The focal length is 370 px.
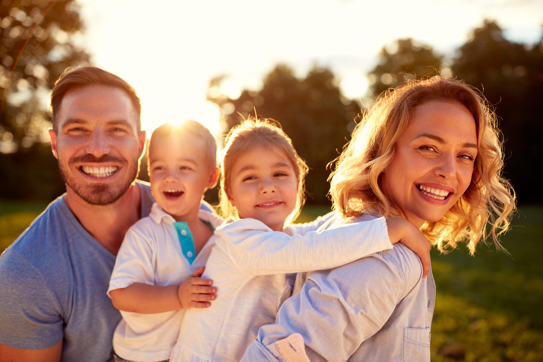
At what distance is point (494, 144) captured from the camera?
244 centimetres

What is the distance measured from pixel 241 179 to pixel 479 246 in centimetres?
1109

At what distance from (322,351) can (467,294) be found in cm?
581

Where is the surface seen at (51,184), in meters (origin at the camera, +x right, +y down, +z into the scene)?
(-12.03, 0.19, 20.44)

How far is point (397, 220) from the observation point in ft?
6.77

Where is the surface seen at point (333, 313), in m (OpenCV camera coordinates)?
(0.30, 0.64, 1.81)

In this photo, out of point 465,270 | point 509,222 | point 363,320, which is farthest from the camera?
point 465,270

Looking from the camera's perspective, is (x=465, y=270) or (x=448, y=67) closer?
(x=465, y=270)

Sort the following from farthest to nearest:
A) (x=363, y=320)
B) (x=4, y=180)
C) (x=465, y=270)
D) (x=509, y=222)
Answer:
1. (x=4, y=180)
2. (x=465, y=270)
3. (x=509, y=222)
4. (x=363, y=320)

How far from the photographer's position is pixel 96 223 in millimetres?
3072

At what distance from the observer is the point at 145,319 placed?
2598mm

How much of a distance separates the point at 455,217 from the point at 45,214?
3214mm

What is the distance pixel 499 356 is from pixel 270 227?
3.62 meters

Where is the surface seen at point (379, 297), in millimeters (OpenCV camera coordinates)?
(525, 564, 1815)

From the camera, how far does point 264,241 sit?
2152 millimetres

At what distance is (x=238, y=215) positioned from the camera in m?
3.01

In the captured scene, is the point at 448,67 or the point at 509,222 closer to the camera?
the point at 509,222

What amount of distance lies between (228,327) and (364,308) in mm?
893

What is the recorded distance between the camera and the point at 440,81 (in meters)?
2.40

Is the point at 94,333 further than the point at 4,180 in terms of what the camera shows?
No

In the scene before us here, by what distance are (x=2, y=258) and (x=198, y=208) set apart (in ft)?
4.69

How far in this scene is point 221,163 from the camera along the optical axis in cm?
292

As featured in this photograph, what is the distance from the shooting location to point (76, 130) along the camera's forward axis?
3035 millimetres
